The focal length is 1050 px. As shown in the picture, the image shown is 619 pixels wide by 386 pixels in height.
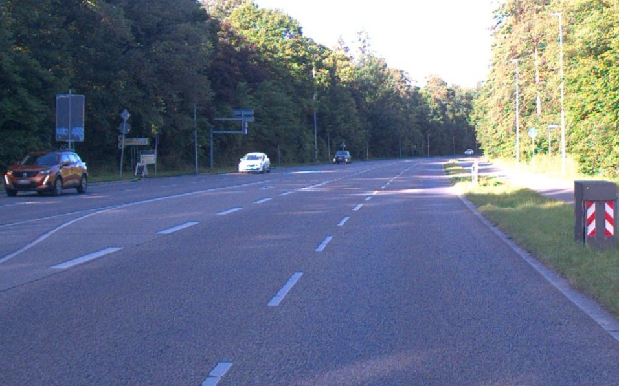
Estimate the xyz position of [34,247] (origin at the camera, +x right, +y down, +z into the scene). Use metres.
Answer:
(-4.51, 0.85, 17.82)

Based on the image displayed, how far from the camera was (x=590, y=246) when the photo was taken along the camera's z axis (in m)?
15.5

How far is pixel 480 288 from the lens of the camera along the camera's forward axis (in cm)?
1217

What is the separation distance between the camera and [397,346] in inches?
334

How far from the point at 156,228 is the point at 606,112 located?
2735 centimetres

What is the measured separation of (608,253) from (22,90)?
4344 cm

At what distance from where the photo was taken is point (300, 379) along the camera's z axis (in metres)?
7.34

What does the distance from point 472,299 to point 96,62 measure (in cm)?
6586

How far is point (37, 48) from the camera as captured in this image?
57.9m

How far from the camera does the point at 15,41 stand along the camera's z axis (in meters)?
47.4

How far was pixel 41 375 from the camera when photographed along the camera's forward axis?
7649mm

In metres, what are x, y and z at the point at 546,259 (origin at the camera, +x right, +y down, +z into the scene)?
(3.46, 0.93, 15.07)

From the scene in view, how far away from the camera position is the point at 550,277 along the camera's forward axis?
13.2 meters

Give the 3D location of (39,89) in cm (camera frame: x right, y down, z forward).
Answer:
(-1410, -521, 5642)

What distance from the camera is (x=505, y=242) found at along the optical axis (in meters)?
18.6

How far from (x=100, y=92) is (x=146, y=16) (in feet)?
20.1

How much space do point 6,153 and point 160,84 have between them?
20.8 metres
